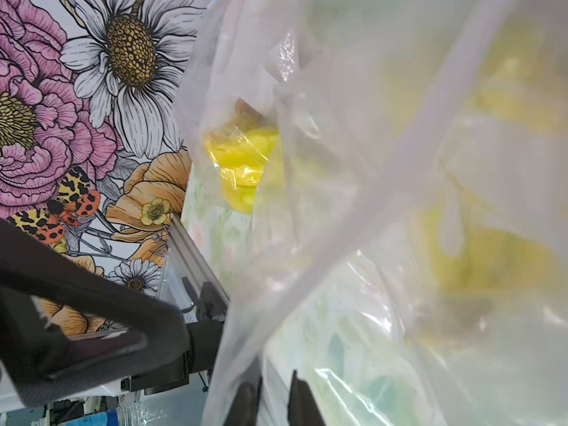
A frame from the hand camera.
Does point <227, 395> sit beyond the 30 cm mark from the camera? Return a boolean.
True

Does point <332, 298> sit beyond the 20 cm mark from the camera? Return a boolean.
True

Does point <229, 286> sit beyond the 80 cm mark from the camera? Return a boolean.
False

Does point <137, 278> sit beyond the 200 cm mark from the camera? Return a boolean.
False

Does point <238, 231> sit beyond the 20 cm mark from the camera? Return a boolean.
True

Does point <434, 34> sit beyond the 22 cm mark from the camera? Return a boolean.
True

